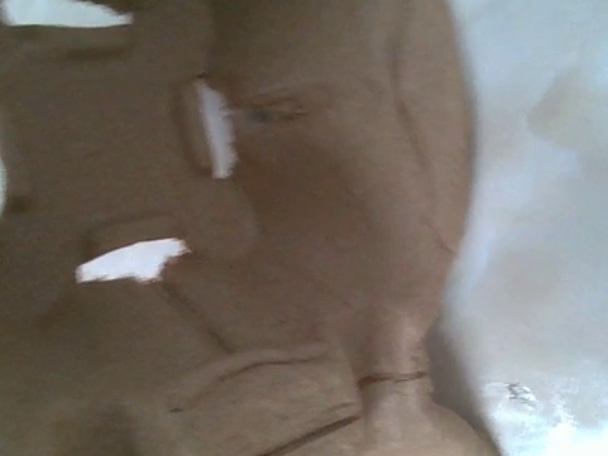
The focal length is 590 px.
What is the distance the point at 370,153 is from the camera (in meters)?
0.11

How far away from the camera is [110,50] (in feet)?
0.36

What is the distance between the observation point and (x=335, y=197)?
115 millimetres

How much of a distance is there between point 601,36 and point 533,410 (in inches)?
2.91

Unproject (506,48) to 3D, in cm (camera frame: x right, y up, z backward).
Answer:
(3.8, 3.3, -11.0)

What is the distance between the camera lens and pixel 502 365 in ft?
0.40

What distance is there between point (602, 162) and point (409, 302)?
4.4cm

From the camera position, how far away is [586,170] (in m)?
0.11

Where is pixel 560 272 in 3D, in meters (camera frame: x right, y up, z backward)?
(0.050, -0.009, -0.113)

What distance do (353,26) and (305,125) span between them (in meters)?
0.02

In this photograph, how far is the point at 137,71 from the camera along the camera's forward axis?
0.11m

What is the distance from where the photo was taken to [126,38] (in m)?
0.11

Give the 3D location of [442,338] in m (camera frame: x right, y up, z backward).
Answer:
(0.030, -0.024, -0.125)

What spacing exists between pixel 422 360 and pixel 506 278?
26 mm

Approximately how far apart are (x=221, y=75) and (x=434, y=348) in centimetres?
7.2

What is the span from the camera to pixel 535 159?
11.1cm

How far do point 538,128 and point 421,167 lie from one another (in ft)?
0.07

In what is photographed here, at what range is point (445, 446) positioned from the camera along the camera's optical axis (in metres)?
0.12
